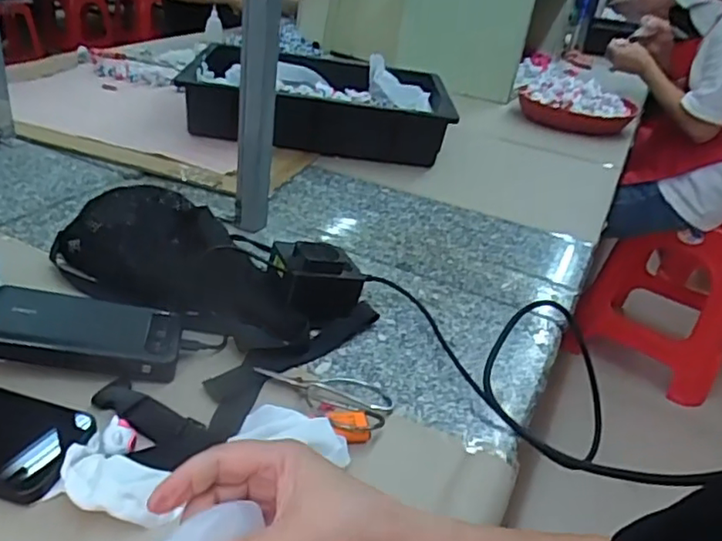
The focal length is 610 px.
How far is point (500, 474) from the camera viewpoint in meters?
0.459

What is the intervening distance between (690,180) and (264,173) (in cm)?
132.8

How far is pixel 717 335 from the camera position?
182.0 cm

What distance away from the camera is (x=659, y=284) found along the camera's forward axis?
224.9 centimetres

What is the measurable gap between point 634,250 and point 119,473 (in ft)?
5.940

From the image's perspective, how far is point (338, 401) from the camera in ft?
1.578

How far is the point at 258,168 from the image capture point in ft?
2.344

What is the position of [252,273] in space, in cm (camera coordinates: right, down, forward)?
(-10.2, 0.4, 55.8)

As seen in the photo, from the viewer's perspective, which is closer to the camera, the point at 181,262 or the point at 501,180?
the point at 181,262

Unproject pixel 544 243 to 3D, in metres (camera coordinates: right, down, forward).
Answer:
(0.243, -0.035, 0.852)

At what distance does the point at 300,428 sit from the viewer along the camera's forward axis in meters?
0.419

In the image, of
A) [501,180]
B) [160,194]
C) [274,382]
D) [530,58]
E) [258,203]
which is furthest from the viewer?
[530,58]

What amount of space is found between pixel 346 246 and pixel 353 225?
5.8cm

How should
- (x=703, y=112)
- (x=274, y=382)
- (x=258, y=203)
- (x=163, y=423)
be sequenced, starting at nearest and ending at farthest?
1. (x=163, y=423)
2. (x=274, y=382)
3. (x=258, y=203)
4. (x=703, y=112)

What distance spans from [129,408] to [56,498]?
0.286ft

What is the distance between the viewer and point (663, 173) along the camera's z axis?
163.7cm

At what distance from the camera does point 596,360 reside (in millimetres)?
1861

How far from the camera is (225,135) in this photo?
40.69 inches

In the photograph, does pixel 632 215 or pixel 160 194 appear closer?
pixel 160 194

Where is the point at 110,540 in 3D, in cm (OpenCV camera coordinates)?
(-15.3, 16.6, 35.1)

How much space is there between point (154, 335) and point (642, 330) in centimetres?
180.5

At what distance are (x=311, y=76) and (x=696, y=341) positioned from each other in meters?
1.345

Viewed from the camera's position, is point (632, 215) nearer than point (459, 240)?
No
